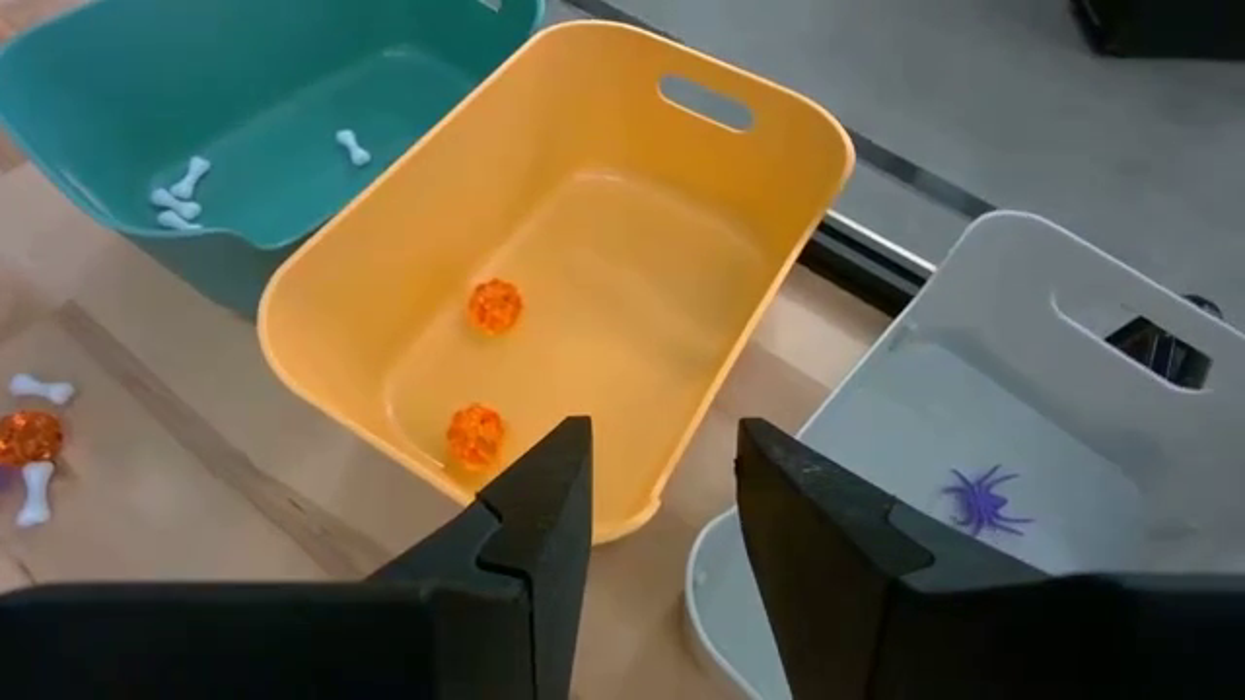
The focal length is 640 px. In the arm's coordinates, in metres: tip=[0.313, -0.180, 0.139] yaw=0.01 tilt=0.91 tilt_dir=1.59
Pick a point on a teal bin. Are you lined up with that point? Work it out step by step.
Teal bin: pixel (255, 117)
Going straight down, the gripper lands at: (646, 602)
Gap right in the picture ~ -0.208 m
Gap up in the picture ~ 0.240 m
Picture right, in the arm's axes = (cos(yaw), sin(yaw)) = (cos(0.01), sin(0.01)) = (1.000, 0.010)
Picture up, in the arm's axes = (-sin(yaw), cos(yaw)) = (-0.010, 1.000)
Move = gap right * picture right + gap up * picture up = -0.208 * (1.000, 0.010) + 0.240 * (-0.010, 1.000) = (-0.210, 0.238) m
Target = tip + move = (0.313, -0.180) + (-0.210, 0.238) = (0.103, 0.058) m
Distance to move = sqrt((-0.210)**2 + 0.238**2) = 0.317 m
Lined up (within 0.02 m)? 0.317 >= 0.02, so no
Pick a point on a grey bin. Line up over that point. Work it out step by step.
Grey bin: pixel (1012, 389)
Going straight down, the gripper lands at: (646, 602)
Gap right in the picture ~ 0.161 m
Gap up in the picture ~ 0.087 m
Picture right, in the arm's axes = (cos(yaw), sin(yaw)) = (cos(0.01), sin(0.01)) = (1.000, 0.010)
Picture up, in the arm's axes = (-sin(yaw), cos(yaw)) = (-0.010, 1.000)
Move = gap right * picture right + gap up * picture up = 0.161 * (1.000, 0.010) + 0.087 * (-0.010, 1.000) = (0.160, 0.089) m
Target = tip + move = (0.313, -0.180) + (0.160, 0.089) = (0.473, -0.091) m
Distance to move = sqrt(0.160**2 + 0.089**2) = 0.183 m
Lined up before the move (within 0.02 m)? 0.183 >= 0.02, so no
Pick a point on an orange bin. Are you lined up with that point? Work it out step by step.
Orange bin: pixel (582, 253)
Going straight down, the gripper lands at: (646, 602)
Gap right in the picture ~ -0.029 m
Gap up in the picture ~ 0.155 m
Picture right, in the arm's axes = (cos(yaw), sin(yaw)) = (cos(0.01), sin(0.01)) = (1.000, 0.010)
Picture up, in the arm's axes = (-sin(yaw), cos(yaw)) = (-0.010, 1.000)
Move = gap right * picture right + gap up * picture up = -0.029 * (1.000, 0.010) + 0.155 * (-0.010, 1.000) = (-0.031, 0.155) m
Target = tip + move = (0.313, -0.180) + (-0.031, 0.155) = (0.282, -0.025) m
Distance to move = sqrt((-0.031)**2 + 0.155**2) = 0.158 m
Lined up (within 0.02 m)? 0.158 >= 0.02, so no
